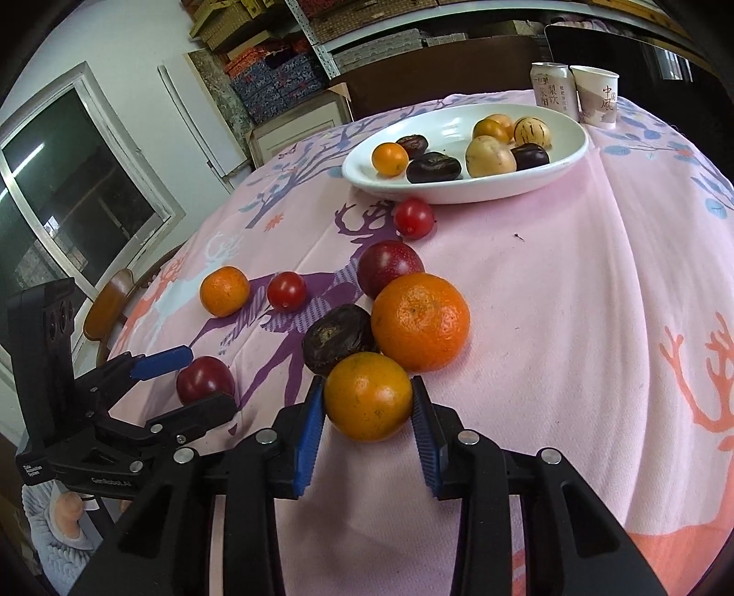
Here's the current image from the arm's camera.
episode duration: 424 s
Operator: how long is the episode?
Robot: 424 s
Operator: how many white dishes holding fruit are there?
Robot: There is one.
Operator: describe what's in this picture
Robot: A black gripper with blue-lined fingers is at an orange fruit on a table, with more fruit around it, a white dish of fruit behind, and a second gripper-like device on the left.
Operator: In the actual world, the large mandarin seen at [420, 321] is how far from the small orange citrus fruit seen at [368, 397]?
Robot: Around 0.037 m.
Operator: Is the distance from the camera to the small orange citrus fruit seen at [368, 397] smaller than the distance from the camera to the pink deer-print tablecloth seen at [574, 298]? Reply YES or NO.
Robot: YES.
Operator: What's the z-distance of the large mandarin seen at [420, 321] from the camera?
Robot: Around 0.113 m.
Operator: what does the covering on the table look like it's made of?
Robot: Fabric
